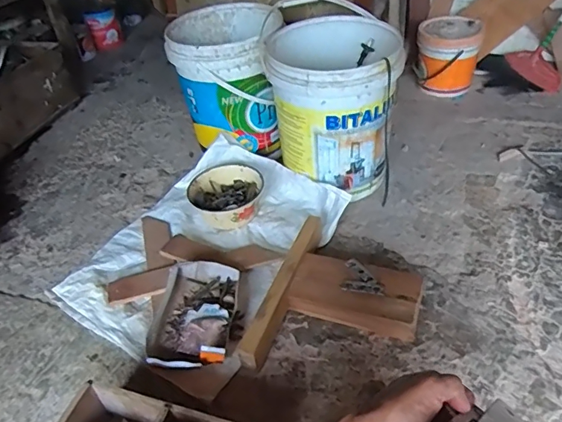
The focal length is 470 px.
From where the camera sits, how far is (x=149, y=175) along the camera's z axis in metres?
1.350

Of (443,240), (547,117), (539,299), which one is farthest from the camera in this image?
(547,117)

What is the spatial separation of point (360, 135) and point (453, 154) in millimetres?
386

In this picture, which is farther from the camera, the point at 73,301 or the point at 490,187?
the point at 490,187

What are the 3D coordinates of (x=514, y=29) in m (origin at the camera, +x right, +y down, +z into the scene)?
(0.807, -0.629, 1.638)

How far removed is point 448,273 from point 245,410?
1.635ft

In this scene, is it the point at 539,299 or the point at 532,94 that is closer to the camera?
the point at 539,299

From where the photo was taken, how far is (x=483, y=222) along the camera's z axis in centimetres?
109.6

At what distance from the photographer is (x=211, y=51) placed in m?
1.099

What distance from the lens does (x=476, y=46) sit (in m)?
1.434

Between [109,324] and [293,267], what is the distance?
38.6 centimetres

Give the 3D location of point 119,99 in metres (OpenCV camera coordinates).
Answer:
(-0.571, -0.394, 1.674)

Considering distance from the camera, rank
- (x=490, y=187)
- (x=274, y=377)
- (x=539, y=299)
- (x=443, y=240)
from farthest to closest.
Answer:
(x=490, y=187)
(x=443, y=240)
(x=539, y=299)
(x=274, y=377)

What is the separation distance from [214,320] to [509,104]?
112.3 centimetres

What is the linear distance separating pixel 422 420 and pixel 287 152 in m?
0.848

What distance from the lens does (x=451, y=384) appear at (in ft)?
1.376

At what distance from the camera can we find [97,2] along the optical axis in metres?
2.225

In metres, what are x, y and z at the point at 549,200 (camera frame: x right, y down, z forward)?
(0.639, -0.025, 1.128)

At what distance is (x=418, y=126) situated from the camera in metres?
1.431

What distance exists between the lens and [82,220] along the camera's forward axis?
3.974 ft

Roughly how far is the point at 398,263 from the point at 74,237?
0.779 m

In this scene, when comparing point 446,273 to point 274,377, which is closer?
point 274,377

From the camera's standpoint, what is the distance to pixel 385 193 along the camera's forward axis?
120.0 centimetres
